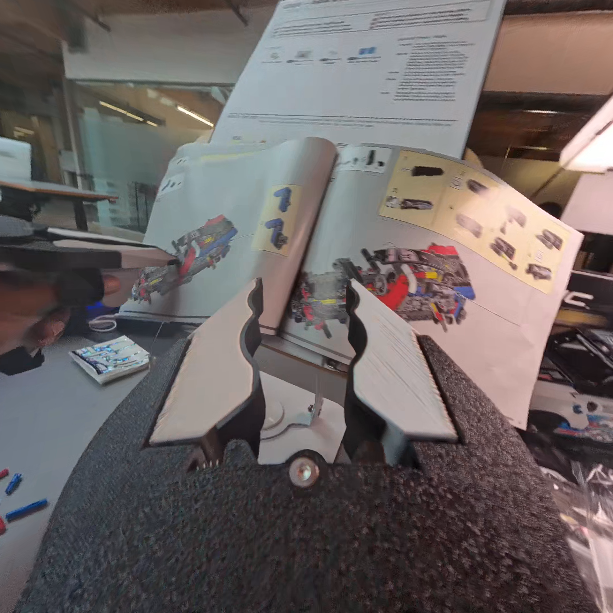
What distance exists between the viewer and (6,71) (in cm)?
425.2

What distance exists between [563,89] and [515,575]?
4018 millimetres

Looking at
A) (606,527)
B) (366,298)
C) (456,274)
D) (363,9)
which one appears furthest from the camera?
(363,9)

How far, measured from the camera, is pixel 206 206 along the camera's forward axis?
27.3 cm

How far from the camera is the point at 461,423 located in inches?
2.57

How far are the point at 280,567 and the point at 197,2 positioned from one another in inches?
207.39

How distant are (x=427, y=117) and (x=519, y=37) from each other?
3.518m

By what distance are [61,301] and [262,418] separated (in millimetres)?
228

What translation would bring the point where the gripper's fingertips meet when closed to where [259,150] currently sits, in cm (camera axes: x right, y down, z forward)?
(-4.9, -15.0, 11.8)

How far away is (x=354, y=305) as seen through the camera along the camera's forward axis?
0.391 ft

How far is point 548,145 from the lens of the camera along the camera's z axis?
3258 mm

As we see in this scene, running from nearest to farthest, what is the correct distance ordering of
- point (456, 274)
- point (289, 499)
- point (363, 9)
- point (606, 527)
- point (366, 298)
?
point (289, 499) → point (366, 298) → point (456, 274) → point (606, 527) → point (363, 9)

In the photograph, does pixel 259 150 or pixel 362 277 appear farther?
pixel 259 150

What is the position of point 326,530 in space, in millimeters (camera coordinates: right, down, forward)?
(3, 38, 44)

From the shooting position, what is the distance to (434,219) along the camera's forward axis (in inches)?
8.25

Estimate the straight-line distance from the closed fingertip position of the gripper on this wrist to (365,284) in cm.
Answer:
7.8

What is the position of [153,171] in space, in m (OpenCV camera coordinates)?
(-2.689, -2.359, 4.509)

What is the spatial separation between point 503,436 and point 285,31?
468 mm

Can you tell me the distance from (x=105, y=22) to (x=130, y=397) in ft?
20.685

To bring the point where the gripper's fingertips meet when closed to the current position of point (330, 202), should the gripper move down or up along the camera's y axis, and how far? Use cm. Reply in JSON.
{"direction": "up", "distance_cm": 8.2}

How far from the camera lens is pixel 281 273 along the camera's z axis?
227 millimetres

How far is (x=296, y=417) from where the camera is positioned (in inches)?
14.12

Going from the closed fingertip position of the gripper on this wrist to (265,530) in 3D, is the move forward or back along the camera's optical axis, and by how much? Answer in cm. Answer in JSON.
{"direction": "back", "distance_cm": 10.9}

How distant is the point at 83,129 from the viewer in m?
4.621

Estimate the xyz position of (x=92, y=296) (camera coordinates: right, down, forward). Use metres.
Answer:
(-0.184, -0.008, 0.221)

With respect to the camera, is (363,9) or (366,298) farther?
(363,9)

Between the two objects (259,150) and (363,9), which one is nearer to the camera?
(259,150)
